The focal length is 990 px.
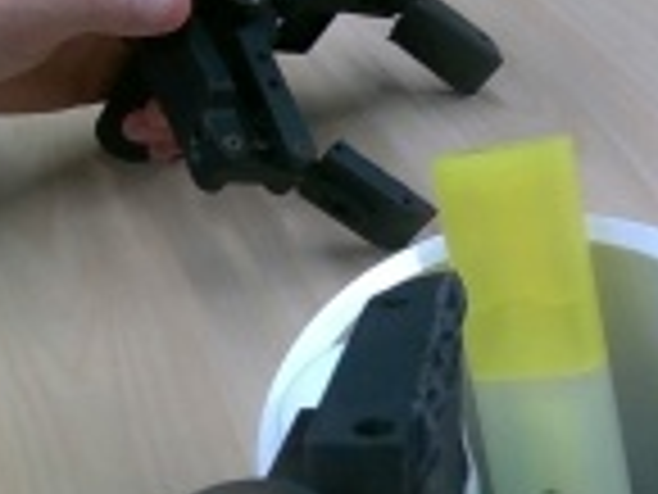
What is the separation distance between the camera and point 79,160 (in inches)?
16.60

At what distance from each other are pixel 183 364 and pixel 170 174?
10.5 centimetres

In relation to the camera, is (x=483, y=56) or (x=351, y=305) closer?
(x=351, y=305)

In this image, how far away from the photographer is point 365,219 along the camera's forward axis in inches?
12.61

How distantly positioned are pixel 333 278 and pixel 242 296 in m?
0.030

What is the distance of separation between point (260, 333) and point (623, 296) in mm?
161

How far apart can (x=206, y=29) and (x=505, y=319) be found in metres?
0.185

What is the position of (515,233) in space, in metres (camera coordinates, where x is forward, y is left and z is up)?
(0.160, -0.031, 0.002)

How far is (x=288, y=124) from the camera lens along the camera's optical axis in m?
0.310

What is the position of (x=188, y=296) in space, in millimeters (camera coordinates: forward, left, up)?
(340, 44, -17)

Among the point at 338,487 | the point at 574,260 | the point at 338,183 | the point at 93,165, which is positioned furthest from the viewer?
the point at 93,165

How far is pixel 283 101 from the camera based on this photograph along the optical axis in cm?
31.5

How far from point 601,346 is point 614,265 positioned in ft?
0.058

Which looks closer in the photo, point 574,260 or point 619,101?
point 574,260

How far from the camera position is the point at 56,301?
0.357 metres

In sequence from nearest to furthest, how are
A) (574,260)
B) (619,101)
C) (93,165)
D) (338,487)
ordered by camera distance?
(338,487)
(574,260)
(619,101)
(93,165)

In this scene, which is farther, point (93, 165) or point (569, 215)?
point (93, 165)

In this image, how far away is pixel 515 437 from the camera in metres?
0.163

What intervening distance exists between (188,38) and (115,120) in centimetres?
9.1

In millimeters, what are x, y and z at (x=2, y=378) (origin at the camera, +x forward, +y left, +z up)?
(334, 100, -42)

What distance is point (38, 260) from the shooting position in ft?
1.238

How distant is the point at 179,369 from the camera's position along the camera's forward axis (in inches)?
12.41

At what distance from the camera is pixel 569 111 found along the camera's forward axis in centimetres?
36.8
